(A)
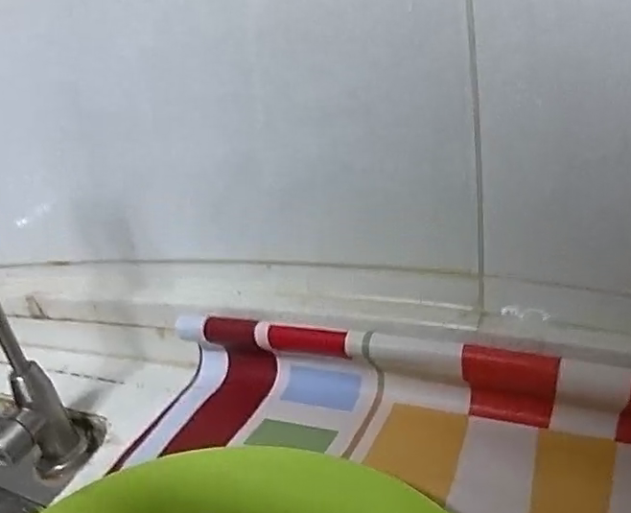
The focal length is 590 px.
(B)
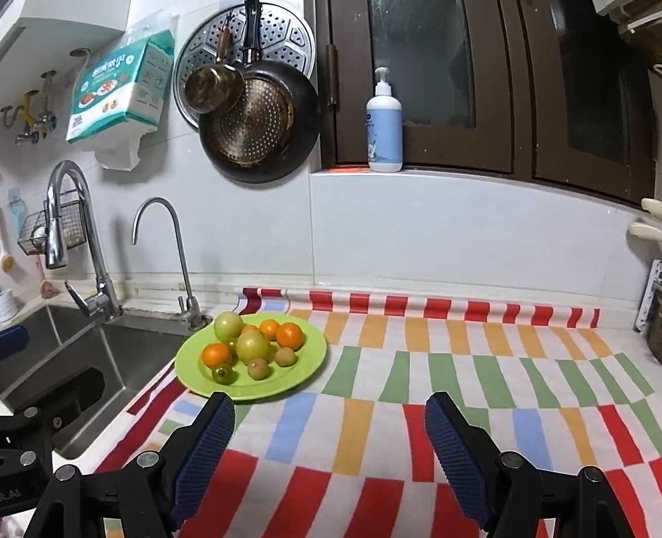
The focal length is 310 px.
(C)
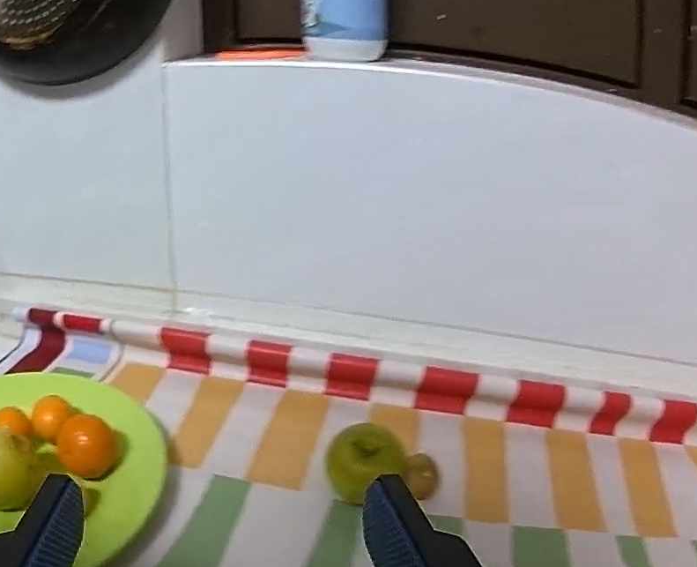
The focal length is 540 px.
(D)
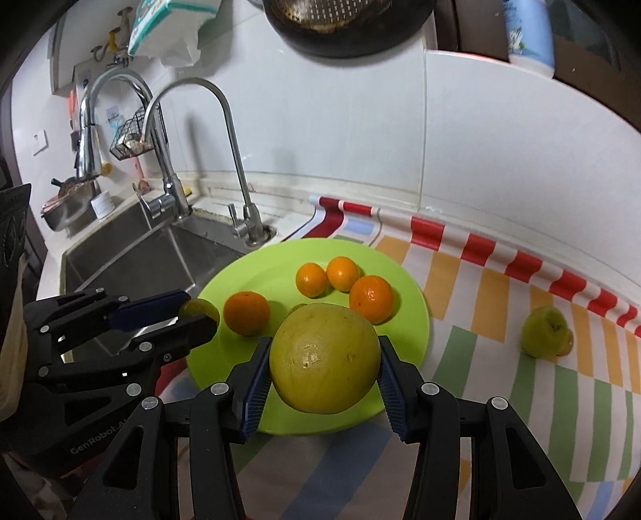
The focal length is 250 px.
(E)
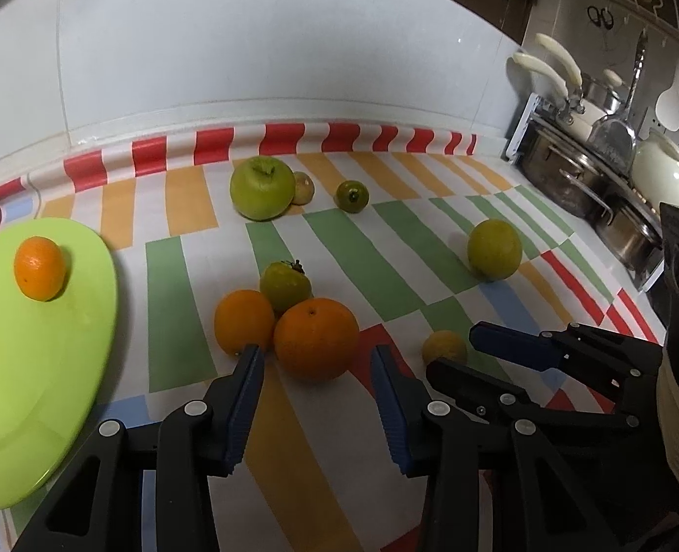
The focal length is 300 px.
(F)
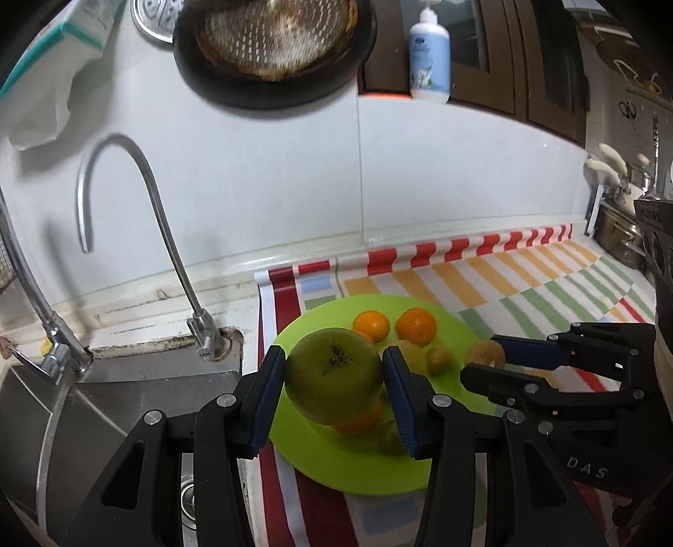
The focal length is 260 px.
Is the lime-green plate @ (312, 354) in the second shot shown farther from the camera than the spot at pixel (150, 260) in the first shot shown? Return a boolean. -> True
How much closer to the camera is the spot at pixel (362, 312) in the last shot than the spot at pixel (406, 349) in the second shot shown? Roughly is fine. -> 0.18 meters
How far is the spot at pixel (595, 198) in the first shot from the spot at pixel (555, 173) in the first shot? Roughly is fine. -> 0.02 meters
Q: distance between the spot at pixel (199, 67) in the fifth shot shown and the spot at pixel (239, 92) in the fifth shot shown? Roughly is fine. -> 0.05 meters
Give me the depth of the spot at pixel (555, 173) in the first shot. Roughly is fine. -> 0.22 meters
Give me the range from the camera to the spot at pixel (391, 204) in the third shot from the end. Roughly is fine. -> 0.31 meters
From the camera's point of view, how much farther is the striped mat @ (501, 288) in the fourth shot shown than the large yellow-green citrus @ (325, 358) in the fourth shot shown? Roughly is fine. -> 0.15 meters
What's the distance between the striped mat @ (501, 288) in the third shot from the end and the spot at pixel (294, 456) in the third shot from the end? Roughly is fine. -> 0.27 meters
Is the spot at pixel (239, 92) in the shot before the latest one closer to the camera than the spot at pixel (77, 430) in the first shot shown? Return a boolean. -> True
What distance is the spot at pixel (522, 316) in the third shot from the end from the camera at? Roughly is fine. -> 0.20 meters
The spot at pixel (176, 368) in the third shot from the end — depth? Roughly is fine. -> 0.19 meters
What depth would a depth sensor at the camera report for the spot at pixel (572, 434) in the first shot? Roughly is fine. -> 0.24 meters
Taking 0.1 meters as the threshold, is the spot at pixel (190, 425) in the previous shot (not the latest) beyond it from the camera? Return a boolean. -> False
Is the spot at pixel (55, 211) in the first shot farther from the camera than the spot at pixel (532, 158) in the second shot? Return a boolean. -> False
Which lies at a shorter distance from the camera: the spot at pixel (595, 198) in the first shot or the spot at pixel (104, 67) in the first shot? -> The spot at pixel (595, 198) in the first shot
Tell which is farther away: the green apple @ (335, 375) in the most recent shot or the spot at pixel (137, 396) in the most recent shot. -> The spot at pixel (137, 396) in the most recent shot
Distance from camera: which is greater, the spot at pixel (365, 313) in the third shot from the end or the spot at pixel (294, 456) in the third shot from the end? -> The spot at pixel (365, 313) in the third shot from the end
